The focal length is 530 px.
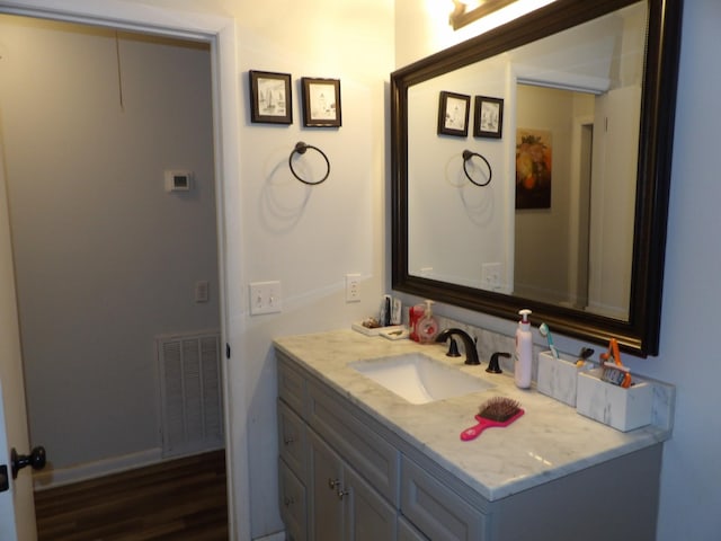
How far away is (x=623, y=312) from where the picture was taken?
1.34m

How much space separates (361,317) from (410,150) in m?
0.74

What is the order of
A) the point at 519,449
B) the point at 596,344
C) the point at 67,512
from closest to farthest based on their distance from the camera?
the point at 519,449
the point at 596,344
the point at 67,512

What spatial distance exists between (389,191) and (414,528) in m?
1.41

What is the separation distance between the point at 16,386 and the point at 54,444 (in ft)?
5.19

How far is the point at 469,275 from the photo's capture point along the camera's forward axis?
6.36 feet

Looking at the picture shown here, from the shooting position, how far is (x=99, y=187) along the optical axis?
108 inches

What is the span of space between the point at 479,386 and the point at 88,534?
1.99 m

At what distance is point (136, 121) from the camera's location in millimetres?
2805

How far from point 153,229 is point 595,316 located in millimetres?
2331

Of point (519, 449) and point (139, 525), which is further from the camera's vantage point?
point (139, 525)

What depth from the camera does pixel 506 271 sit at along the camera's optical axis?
1.78 m

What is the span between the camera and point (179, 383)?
3.03m

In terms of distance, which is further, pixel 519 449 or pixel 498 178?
pixel 498 178

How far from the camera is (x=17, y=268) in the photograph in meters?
2.62

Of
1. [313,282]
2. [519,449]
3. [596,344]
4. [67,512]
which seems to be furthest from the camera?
[67,512]

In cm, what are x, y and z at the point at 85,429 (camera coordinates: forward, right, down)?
(286, -150, 87)

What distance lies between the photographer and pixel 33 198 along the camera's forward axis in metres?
2.62

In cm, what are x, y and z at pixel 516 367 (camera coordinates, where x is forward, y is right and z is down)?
(155, 46, 29)

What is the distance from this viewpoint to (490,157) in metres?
1.84

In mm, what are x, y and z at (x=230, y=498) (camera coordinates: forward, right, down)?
(2145, -531, 931)

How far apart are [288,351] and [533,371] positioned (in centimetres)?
88

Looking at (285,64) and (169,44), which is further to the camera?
(169,44)
